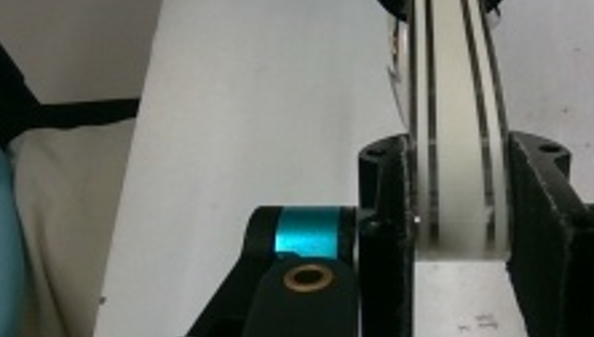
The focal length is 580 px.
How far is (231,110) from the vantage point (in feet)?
0.983

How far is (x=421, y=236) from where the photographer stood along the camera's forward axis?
3.44 inches

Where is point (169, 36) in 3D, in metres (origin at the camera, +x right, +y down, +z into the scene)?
(-0.067, -0.072, 0.331)

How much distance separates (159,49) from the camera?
0.328 m

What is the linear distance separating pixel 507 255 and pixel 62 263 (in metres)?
0.416

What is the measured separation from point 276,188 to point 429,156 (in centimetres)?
19.2

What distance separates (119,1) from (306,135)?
3.711ft

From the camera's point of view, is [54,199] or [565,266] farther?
[54,199]

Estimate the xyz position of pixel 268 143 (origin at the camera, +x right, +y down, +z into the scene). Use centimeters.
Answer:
(-1.2, -1.2, 28.7)

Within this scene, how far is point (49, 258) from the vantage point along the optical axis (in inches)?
17.82

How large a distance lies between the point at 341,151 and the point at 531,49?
0.365 ft

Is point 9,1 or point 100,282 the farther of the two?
point 9,1

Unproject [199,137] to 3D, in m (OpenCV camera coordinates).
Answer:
(-0.046, -0.015, 0.296)

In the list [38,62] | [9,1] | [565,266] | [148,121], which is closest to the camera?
[565,266]

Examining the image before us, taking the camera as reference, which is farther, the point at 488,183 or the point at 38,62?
the point at 38,62

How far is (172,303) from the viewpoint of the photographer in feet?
0.850

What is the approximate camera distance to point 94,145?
49.7cm

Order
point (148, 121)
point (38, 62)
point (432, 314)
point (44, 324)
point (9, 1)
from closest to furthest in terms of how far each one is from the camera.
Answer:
point (432, 314)
point (148, 121)
point (44, 324)
point (38, 62)
point (9, 1)

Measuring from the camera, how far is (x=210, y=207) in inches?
10.89

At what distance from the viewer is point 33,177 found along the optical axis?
47.9 centimetres

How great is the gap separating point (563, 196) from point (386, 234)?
0.025m

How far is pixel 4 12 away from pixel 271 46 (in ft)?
4.014

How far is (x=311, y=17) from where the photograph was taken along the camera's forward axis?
318 millimetres
